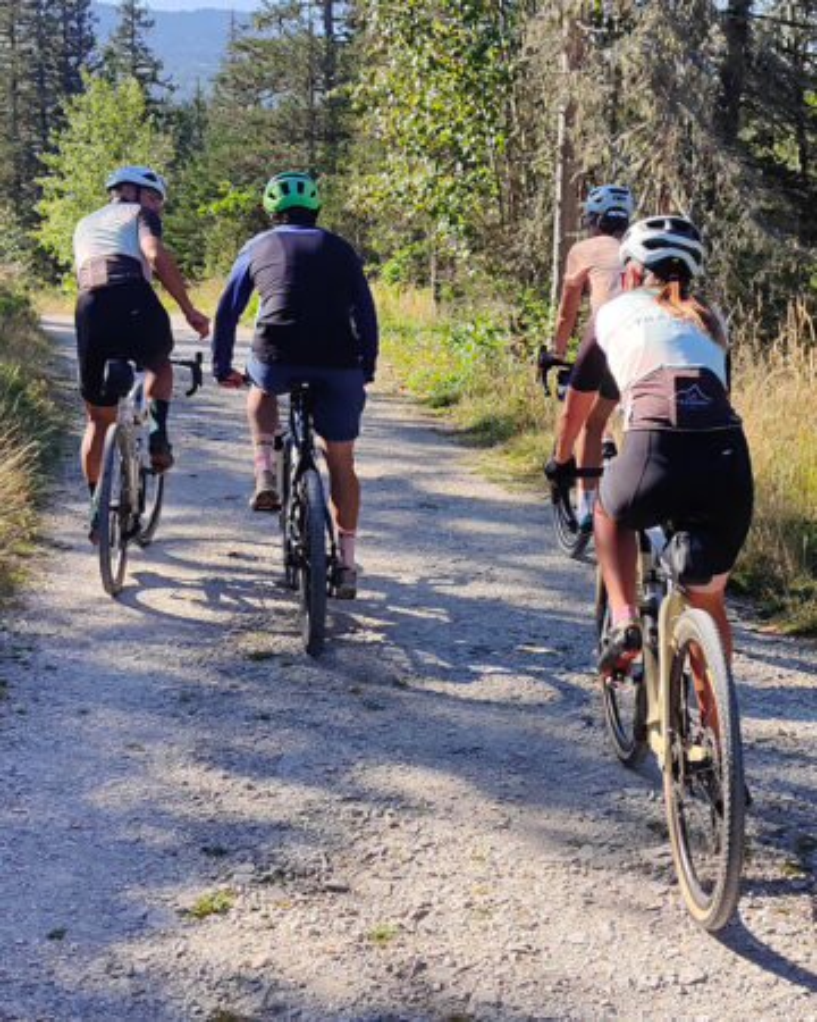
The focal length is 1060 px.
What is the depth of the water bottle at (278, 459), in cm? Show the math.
Edges: (278, 429), (279, 498)
Actual span ≈ 39.3 cm
Span in the image = sqrt((279 - 278)^2 + (498 - 429)^2) = 69 px
Distance from the camera = focal length * actual span / span in the image = 1060 * 39.3 / 69 = 603.7 cm
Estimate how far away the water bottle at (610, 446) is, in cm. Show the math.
Edges: (604, 430), (604, 466)
Actual span ≈ 13.2 cm
Span in the image = 466 - 430 = 36 px
Distance from the camera = focal length * actual span / span in the image = 1060 * 13.2 / 36 = 388.7 cm
